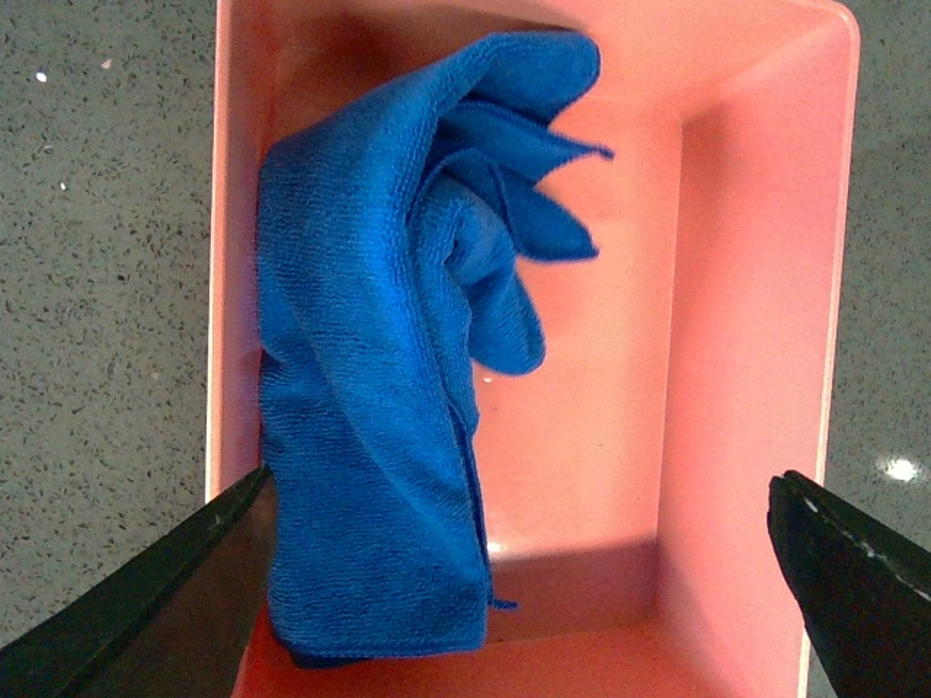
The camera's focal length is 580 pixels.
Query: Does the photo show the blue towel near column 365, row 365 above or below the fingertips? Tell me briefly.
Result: In the photo, the blue towel near column 365, row 365 is above the fingertips.
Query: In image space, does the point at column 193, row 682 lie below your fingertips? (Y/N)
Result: Y.
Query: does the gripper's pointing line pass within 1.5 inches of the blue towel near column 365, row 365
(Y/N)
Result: N
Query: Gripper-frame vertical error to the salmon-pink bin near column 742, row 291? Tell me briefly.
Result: Move the gripper 1.8 inches down.
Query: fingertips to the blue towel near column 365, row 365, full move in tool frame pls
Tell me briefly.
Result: It's 1.8 inches left, 1.8 inches down and 4.5 inches forward.
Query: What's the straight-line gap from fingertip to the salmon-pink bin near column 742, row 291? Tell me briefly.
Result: 9.3 inches away.
